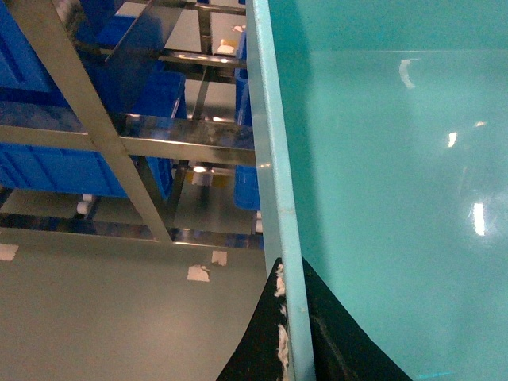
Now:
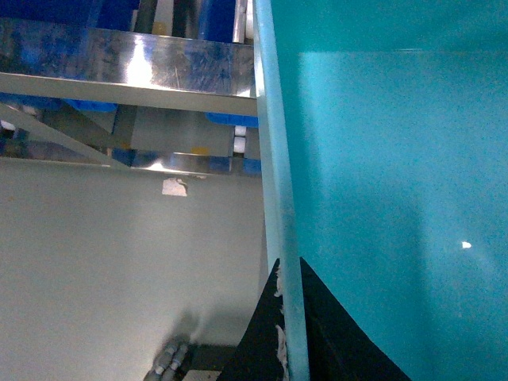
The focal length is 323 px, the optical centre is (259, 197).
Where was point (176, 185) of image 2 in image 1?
[200, 271]
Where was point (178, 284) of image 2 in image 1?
[194, 367]
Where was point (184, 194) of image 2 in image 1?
[207, 279]
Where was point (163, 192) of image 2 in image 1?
[189, 278]
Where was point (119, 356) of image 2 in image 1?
out of view
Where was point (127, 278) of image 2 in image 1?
[146, 359]
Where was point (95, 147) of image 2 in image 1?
[159, 214]
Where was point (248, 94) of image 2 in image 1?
hidden
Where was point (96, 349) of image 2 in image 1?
out of view
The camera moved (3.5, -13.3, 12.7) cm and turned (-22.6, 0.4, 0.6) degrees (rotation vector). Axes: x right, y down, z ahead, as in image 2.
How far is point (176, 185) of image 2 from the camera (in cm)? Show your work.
Same point in image 1: (200, 271)
Lens distortion: small
Without the rotation = (200, 271) rotated by (22.6, -0.4, -0.6) degrees = (198, 142)
Disparity in y = 142 - 185 = -43 px
Pixels from centre = 142 - 197 = -55 px
Depth = (focal length × move down - pixels from centre × move ahead) / disparity = (323 × (-13.3) - (-55) × 12.7) / (-43) = (-4295.9 - (-698.5)) / (-43) = -3597.4 / (-43) = 83.7 cm
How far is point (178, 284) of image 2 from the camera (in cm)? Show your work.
Same point in image 1: (194, 367)
Lens distortion: small
Without the rotation = (194, 367) rotated by (22.6, -0.4, -0.6) degrees = (200, 227)
Disparity in y = 227 - 284 = -57 px
Pixels from centre = 227 - 197 = 30 px
Depth = (focal length × move down - pixels from centre × move ahead) / disparity = (323 × (-13.3) - 30 × 12.7) / (-57) = (-4295.9 - 381) / (-57) = -4676.9 / (-57) = 82.1 cm
